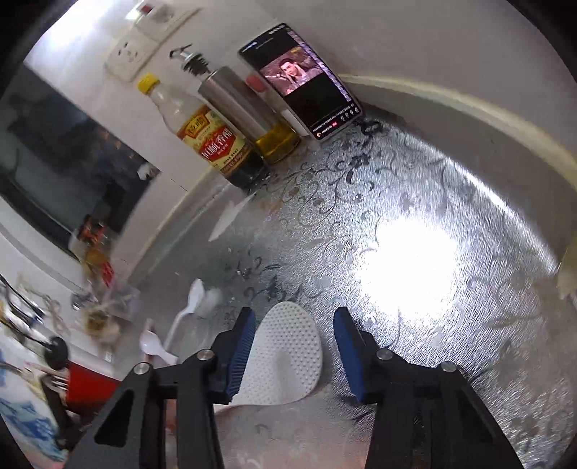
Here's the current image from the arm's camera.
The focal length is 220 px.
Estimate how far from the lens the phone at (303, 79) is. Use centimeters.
I'd estimate 20.4 cm.
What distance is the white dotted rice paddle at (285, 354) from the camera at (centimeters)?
Close to 14.0 cm.
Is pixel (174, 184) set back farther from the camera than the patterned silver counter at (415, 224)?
Yep
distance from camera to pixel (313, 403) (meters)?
Depth: 0.110 m.
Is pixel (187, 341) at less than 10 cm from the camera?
Nope
